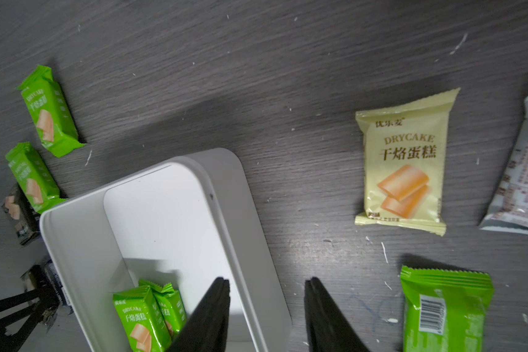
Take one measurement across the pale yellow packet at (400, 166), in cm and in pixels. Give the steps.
True span ≈ 7.5 cm
Edges: (395, 225), (407, 103)
Span in pixels = √((407 - 395)² + (225 - 103)²) = 123 px
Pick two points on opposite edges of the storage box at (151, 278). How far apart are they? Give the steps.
True span ≈ 18.3 cm
Edges: (72, 304), (266, 242)
Span in pixels = √((266 - 72)² + (304 - 242)²) = 204 px
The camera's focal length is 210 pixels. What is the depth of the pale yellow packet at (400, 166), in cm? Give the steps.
Depth = focal length × true span / span in pixels = 210 × 7.5 / 123 = 12.8 cm
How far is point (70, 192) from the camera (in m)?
0.263
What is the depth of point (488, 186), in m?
0.133
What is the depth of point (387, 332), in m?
0.172
